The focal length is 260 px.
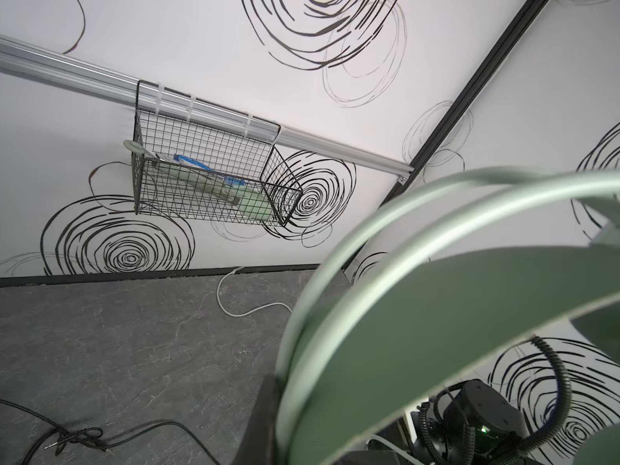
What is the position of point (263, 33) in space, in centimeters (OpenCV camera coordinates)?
(-8.3, -32.3, 44.9)

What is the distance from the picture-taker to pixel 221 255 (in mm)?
759

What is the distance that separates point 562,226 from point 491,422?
519 mm

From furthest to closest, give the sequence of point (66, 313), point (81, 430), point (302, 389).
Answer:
1. point (66, 313)
2. point (81, 430)
3. point (302, 389)

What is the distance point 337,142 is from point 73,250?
26.16 inches

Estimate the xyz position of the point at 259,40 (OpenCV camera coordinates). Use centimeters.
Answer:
(-9.0, -31.5, 45.3)

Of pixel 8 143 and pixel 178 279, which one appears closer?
pixel 8 143

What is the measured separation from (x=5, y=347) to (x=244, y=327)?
44.3cm

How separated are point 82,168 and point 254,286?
0.48 metres

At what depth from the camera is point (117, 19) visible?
1.154ft

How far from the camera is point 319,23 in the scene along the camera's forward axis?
0.48 metres

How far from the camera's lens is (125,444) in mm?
393

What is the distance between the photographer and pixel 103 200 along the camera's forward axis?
50.5cm

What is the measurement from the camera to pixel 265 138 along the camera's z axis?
542 millimetres

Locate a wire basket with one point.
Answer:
(207, 177)

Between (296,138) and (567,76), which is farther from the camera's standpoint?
(567,76)

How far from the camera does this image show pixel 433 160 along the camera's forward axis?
0.86 m

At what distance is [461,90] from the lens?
2.544 ft
